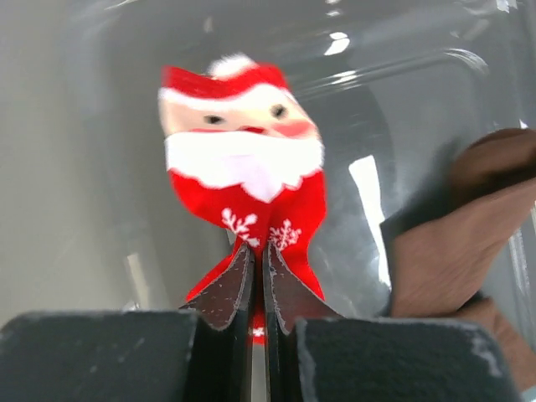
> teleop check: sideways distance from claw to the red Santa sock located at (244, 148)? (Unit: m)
0.005 left
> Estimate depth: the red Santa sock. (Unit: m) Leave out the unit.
0.126
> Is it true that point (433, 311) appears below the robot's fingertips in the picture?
yes
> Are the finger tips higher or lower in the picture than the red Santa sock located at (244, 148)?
lower
